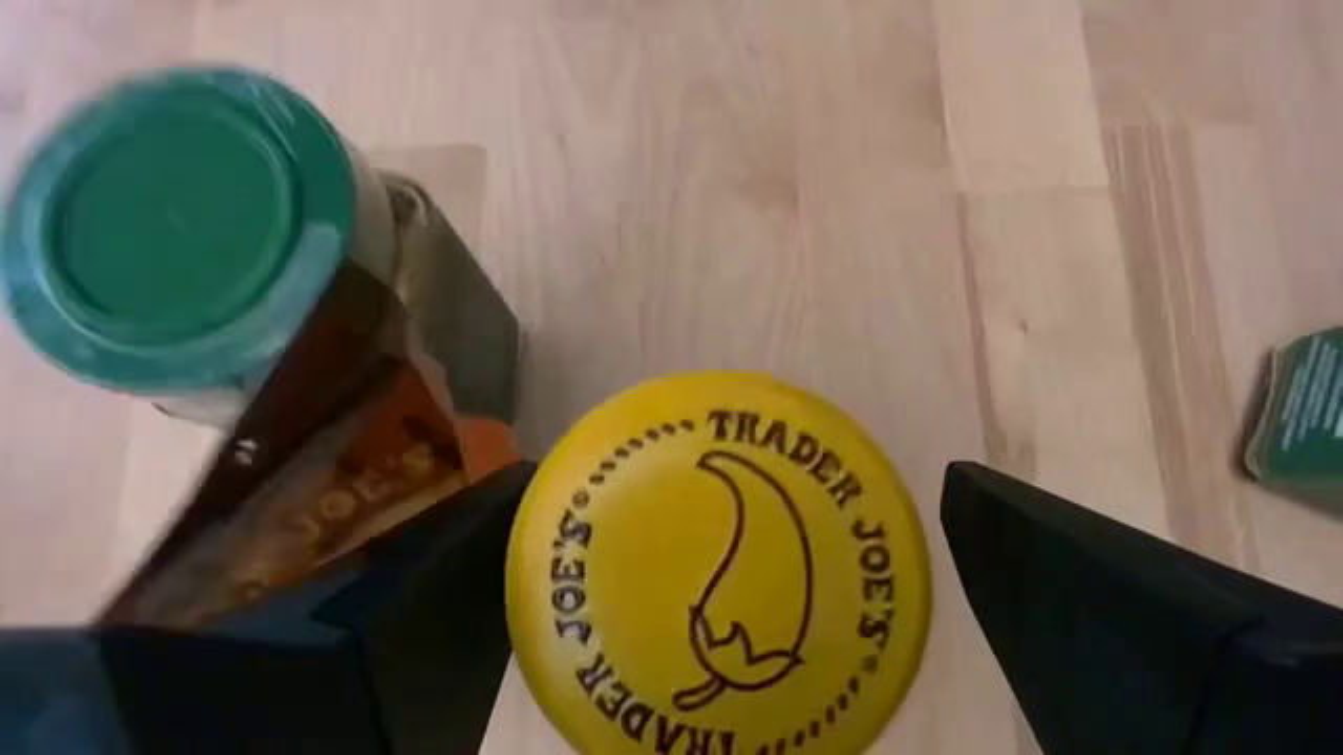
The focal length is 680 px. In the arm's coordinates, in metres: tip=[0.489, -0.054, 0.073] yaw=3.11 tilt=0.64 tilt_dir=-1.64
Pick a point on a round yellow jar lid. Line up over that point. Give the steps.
Round yellow jar lid: pixel (716, 565)
Spot straight below the gripper: (739, 503)
Error right in the image: about -0.007 m
Error up in the image: about -0.011 m
Image right, in the arm's axes = (cos(yaw), sin(yaw)) = (cos(3.11), sin(3.11)) = (-1.000, 0.032)
Image up, in the arm's axes = (-sin(yaw), cos(yaw)) = (-0.032, -1.000)
Move = error right * image right + error up * image up = -0.007 * (-1.000, 0.032) + (-0.011) * (-0.032, -1.000) = (0.007, 0.011) m
New position = tip + move = (0.489, -0.054) + (0.007, 0.011) = (0.496, -0.043) m
Distance to move = sqrt(0.007^2 + 0.011^2) = 0.013 m
Lined up to begin with (within 0.02 m)? 0.013 < 0.02, so yes
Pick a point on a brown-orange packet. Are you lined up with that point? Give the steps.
Brown-orange packet: pixel (315, 504)
Spot straight below the gripper: (739, 503)
Error right in the image: about -0.059 m
Error up in the image: about -0.003 m
Image right, in the arm's axes = (cos(yaw), sin(yaw)) = (cos(3.11), sin(3.11)) = (-1.000, 0.032)
Image up, in the arm's axes = (-sin(yaw), cos(yaw)) = (-0.032, -1.000)
Move = error right * image right + error up * image up = -0.059 * (-1.000, 0.032) + (-0.003) * (-0.032, -1.000) = (0.059, 0.001) m
New position = tip + move = (0.489, -0.054) + (0.059, 0.001) = (0.548, -0.053) m
Distance to move = sqrt(0.059^2 + 0.001^2) = 0.059 m
Lined up (within 0.02 m)? 0.059 >= 0.02, so no
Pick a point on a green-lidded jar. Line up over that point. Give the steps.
Green-lidded jar: pixel (187, 227)
Spot straight below the gripper: (739, 503)
Error right in the image: about -0.071 m
Error up in the image: about 0.029 m
Image right, in the arm's axes = (cos(yaw), sin(yaw)) = (cos(3.11), sin(3.11)) = (-1.000, 0.032)
Image up, in the arm's axes = (-sin(yaw), cos(yaw)) = (-0.032, -1.000)
Move = error right * image right + error up * image up = -0.071 * (-1.000, 0.032) + 0.029 * (-0.032, -1.000) = (0.070, -0.031) m
New position = tip + move = (0.489, -0.054) + (0.070, -0.031) = (0.559, -0.085) m
Distance to move = sqrt(0.070^2 + (-0.031)^2) = 0.077 m
Lined up to begin with (within 0.02 m)? 0.077 >= 0.02, so no
